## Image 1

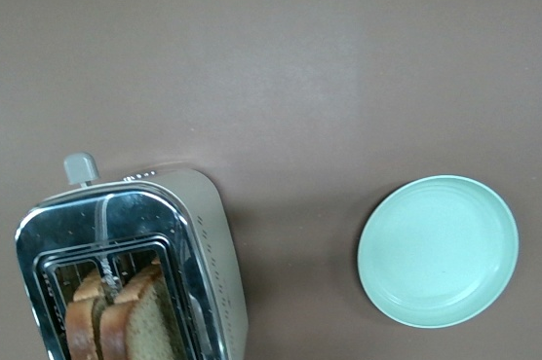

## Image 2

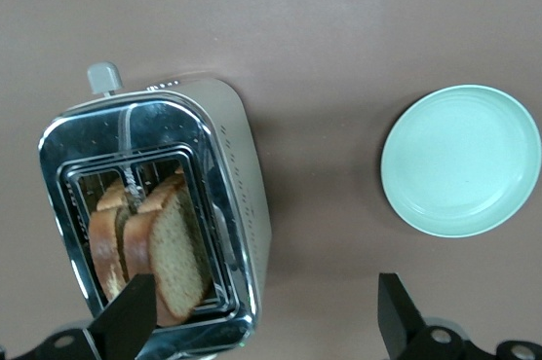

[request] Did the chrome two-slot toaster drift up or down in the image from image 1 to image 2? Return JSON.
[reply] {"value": "up"}
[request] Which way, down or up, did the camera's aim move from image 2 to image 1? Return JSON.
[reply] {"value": "up"}
